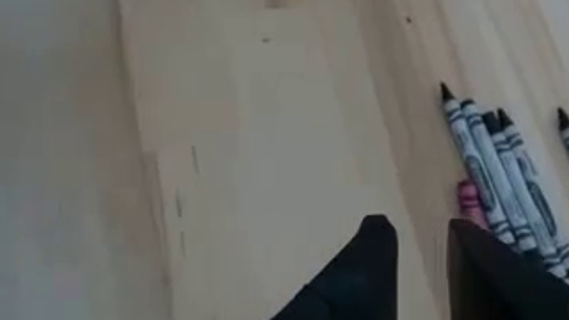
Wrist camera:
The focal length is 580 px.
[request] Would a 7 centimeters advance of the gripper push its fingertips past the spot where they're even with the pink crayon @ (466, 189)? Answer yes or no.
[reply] No
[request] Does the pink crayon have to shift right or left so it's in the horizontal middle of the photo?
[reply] Left
